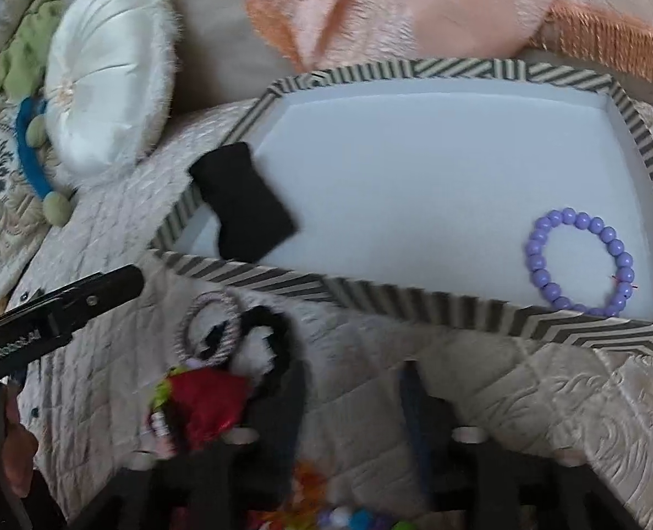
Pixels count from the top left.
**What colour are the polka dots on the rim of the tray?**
The tray's rim has dark and light stripes, not polka dots.

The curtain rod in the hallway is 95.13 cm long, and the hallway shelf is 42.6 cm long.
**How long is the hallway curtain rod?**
The hallway curtain rod is 95.13 cm long.

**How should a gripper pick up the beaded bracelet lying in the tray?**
Pinch the beads gently and lift slowly.

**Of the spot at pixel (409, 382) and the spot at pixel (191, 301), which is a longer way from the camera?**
The spot at pixel (191, 301).

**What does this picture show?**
A gripper is above a quilted bedspread with a striped-edge tray holding a black cloth item and a purple beaded bracelet, with a white cushion and small colourful items nearby.

